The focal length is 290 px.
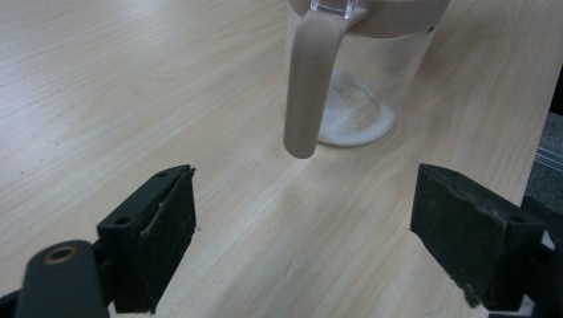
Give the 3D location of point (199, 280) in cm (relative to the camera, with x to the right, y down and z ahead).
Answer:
(-3.8, 5.6, 13.3)

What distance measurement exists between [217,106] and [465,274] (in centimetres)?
18.0

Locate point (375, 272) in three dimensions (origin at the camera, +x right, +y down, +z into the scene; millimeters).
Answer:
(45, 55, 138)

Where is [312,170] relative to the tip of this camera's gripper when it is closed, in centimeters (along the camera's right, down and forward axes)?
(0.9, -0.1, 6.3)

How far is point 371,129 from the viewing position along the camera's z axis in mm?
180

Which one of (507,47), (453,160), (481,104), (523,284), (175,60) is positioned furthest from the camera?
(507,47)

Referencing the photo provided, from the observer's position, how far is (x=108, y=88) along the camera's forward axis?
0.219 metres

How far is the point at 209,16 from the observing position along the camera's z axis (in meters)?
0.300

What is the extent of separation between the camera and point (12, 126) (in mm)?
189

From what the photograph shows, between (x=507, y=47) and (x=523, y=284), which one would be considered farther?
(x=507, y=47)

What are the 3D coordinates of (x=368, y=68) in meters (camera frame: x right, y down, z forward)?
(0.044, -0.046, 0.144)

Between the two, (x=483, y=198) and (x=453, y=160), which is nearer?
(x=483, y=198)

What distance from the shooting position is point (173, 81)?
0.227 m

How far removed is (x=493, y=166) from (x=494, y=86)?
94 mm

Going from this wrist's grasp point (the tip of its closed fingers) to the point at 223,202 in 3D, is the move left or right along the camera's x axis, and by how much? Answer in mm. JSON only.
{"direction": "left", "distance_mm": 42}

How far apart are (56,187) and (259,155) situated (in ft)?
0.383

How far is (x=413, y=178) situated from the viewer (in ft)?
0.574

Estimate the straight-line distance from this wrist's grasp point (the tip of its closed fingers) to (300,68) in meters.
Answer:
0.045

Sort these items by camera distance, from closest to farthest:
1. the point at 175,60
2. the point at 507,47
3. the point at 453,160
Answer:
the point at 453,160, the point at 175,60, the point at 507,47

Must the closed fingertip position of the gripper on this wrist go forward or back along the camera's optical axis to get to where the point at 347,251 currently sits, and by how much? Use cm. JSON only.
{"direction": "forward", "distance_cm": 3.1}

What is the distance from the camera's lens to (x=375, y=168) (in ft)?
0.586

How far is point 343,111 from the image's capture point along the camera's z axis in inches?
6.56

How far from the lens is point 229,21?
29.3 centimetres

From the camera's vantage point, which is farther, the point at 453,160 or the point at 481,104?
the point at 481,104

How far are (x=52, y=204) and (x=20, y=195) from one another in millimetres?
20

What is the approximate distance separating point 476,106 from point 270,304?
0.684ft

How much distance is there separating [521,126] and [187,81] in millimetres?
251
